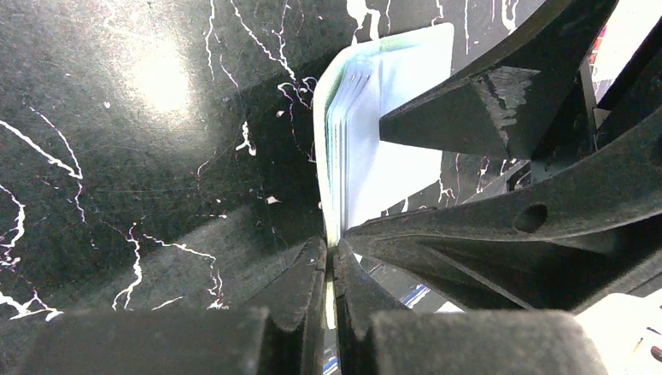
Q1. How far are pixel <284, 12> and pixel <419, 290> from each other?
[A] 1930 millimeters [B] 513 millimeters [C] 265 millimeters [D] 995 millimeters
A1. C

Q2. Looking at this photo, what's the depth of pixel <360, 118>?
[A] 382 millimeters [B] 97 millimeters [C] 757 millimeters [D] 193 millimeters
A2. D

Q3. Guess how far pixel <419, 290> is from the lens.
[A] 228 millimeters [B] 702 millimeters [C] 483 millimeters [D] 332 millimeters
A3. D

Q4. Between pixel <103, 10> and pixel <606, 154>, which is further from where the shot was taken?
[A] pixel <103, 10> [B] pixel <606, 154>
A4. A

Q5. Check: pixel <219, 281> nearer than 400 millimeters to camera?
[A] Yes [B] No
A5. A

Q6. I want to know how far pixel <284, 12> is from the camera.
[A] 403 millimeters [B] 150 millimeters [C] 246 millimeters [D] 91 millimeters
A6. B

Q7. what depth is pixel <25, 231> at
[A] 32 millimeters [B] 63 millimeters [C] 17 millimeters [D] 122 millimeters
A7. D

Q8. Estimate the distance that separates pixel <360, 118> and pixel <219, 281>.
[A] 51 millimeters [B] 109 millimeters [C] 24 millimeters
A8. B

